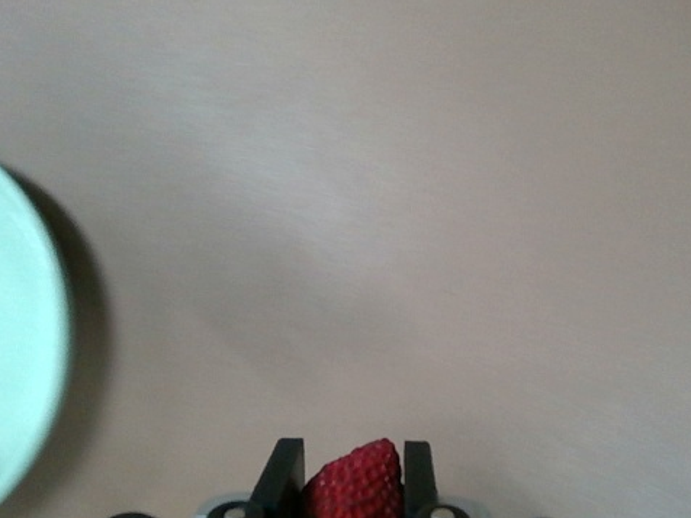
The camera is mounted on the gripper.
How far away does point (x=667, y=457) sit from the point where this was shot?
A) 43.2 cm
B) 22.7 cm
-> B
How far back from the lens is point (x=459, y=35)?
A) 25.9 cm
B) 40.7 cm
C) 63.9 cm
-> A
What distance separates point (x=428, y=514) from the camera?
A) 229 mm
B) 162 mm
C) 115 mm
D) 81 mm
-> C
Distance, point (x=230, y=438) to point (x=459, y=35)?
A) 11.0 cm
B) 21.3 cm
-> B
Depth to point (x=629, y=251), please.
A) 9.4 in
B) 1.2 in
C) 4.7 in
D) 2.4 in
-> A
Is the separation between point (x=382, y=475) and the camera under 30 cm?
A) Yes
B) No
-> A
